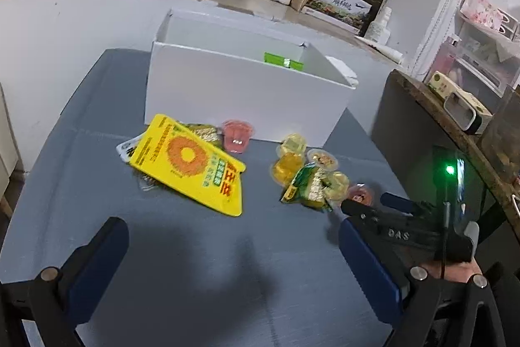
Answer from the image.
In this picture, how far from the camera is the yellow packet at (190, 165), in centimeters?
26.5 cm
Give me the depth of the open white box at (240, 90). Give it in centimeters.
31.8 cm
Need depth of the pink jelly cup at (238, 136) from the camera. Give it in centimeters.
34.2 cm
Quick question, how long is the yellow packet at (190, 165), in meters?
0.127 m
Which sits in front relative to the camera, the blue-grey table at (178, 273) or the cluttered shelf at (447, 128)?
the blue-grey table
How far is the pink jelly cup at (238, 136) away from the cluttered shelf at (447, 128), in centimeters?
60.1 cm
